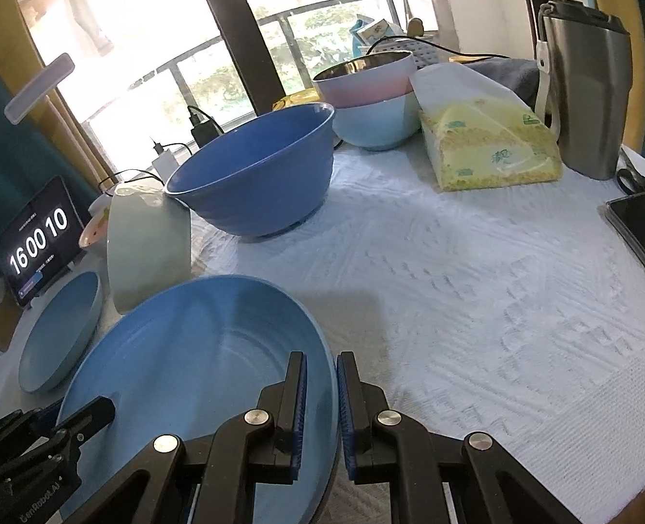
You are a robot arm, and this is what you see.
The spot at x=143, y=151 is at a depth of 176.4 centimetres.
The white tablecloth near x=493, y=275 appears at a camera distance of 16.6 centimetres.
The camera sees the spot at x=99, y=96 at a depth of 138.9 centimetres.
In the depth comparison of the spot at x=222, y=76 and the spot at x=240, y=35, the closer one is the spot at x=240, y=35.
The spot at x=131, y=119 is farther from the camera than the spot at x=282, y=317 by 142.9 centimetres.
